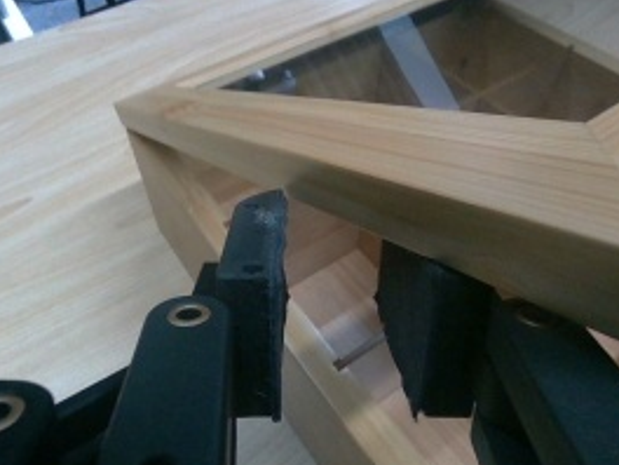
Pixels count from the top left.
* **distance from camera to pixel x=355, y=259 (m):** 0.267
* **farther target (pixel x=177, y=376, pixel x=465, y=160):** pixel x=465, y=160
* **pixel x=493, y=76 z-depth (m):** 0.313
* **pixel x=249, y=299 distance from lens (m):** 0.079
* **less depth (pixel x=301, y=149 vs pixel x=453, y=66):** pixel x=301, y=149
